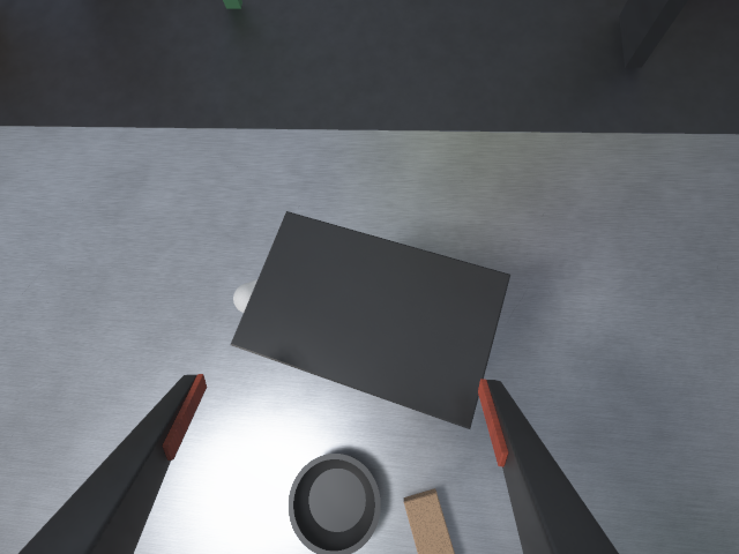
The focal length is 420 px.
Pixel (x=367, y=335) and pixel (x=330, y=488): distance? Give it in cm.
20.4 cm

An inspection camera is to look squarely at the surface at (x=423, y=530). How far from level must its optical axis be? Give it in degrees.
90°

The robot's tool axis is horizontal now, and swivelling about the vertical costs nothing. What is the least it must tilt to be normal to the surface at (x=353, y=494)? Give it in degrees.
90°

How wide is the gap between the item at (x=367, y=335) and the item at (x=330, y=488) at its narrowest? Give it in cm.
5.0 cm

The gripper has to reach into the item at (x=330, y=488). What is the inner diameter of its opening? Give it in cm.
6.3 cm

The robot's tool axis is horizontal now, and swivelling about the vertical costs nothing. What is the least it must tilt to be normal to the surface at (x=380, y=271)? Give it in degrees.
90°

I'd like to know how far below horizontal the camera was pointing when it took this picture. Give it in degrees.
72°

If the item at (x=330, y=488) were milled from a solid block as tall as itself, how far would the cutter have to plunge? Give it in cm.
1.5 cm

